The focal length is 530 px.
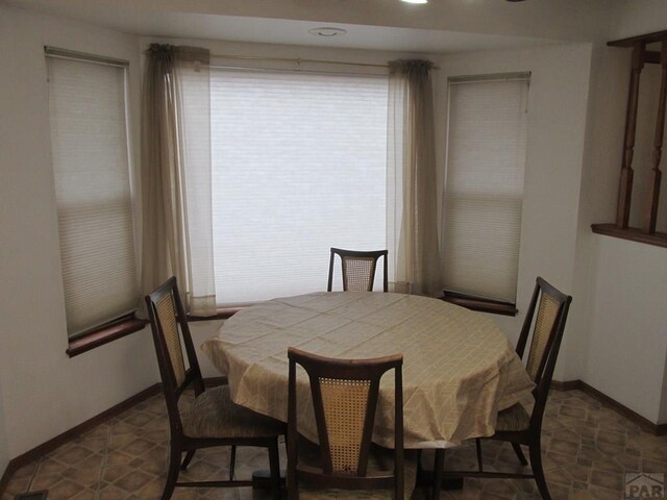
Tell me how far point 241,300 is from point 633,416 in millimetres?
2697

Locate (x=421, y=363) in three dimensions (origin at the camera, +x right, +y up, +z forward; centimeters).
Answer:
(37, -48, 222)

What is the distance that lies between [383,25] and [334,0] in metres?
0.32

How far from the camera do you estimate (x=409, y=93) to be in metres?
3.78

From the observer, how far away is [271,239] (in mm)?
3850

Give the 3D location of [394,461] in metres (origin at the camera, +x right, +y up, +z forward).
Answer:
(0.23, -0.79, 1.96)

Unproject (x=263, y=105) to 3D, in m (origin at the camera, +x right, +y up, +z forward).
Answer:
(-0.49, 1.00, 3.66)

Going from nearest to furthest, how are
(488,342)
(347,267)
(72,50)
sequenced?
(488,342)
(72,50)
(347,267)

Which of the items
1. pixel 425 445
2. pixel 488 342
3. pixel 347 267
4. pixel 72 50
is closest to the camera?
pixel 425 445

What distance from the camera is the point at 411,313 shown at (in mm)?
2898

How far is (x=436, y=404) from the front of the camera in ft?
6.52

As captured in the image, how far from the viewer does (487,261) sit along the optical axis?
13.1ft

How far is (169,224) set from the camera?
345 centimetres

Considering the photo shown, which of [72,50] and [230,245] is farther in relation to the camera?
[230,245]

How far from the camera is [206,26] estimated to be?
3.05 metres

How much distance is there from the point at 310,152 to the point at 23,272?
1969mm

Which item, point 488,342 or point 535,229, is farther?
point 535,229

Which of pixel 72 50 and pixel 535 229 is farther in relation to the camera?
pixel 535 229

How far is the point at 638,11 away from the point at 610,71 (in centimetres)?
36

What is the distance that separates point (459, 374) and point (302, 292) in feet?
6.74

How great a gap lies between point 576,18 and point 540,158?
894 mm

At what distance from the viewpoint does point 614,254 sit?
135 inches

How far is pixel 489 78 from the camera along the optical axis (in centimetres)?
376
